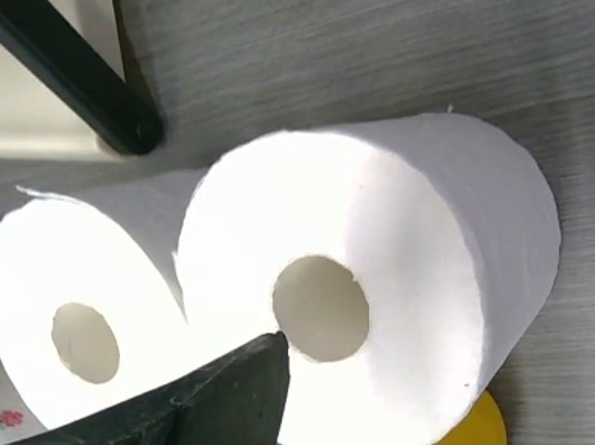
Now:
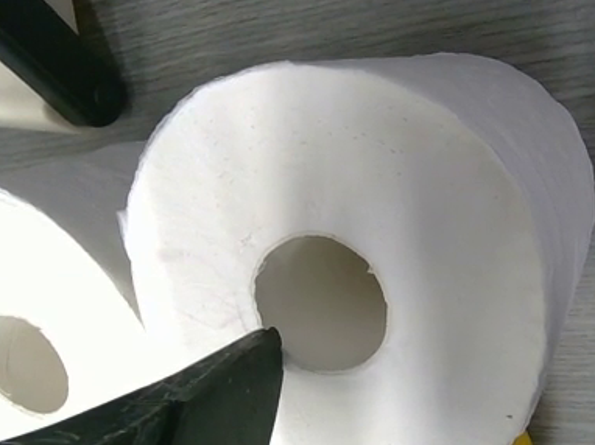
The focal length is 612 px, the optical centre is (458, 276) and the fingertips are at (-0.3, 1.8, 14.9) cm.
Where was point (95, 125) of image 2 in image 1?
[137, 154]
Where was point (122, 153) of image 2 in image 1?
[177, 181]
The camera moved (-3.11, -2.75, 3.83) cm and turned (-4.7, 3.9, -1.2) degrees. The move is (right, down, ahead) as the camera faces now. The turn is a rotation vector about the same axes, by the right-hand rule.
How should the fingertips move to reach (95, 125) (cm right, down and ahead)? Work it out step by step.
In image 1: (137, 154)
Lens distortion: small
Without the rotation = (137, 154) rotated by (4.7, -3.9, 1.2) degrees = (78, 87)
Parallax in y = 87 - 125 = -38 px
Pixels from centre = 87 - 276 = -189 px
Depth = (focal length · move down - pixels from centre · move ahead) / parallax = (612 · (-2.75) - (-189) · 3.83) / (-38) = (-1683 - (-723.87)) / (-38) = -959.13 / (-38) = 25.2 cm
Right of the camera ≈ -15.1 cm
Down from the camera ≈ -6.3 cm
Offset = (right, down, depth) - fingertips = (-15.1, -6.3, 25.2) - (-0.3, 1.8, 14.9) = (-14.8, -8.1, 10.3) cm
Between the fingers? no
